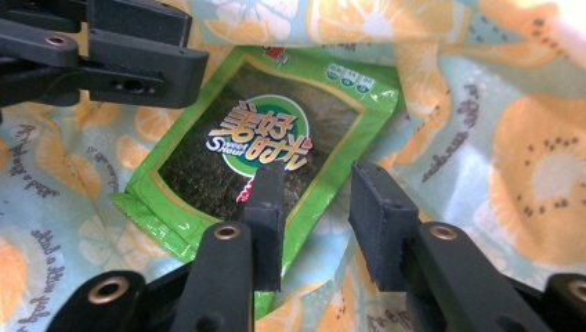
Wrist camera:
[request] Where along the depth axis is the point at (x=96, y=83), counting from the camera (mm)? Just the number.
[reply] 96
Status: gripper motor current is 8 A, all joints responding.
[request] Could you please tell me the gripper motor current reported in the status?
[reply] It is 8 A.
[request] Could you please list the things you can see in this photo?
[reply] I can see a green snack packet, a fruit-patterned fabric and black gripper parts.
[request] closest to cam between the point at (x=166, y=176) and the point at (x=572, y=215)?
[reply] point at (x=572, y=215)
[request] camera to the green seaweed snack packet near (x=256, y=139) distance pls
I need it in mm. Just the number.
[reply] 168
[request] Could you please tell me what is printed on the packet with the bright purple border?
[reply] The packet's border is actually green, not purple.
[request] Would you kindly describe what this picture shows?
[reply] A black gripper is positioned over a shiny green snack packet lying on a light blue cloth printed with orange fruit slices.
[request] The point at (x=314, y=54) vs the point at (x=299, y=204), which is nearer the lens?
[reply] point at (x=299, y=204)
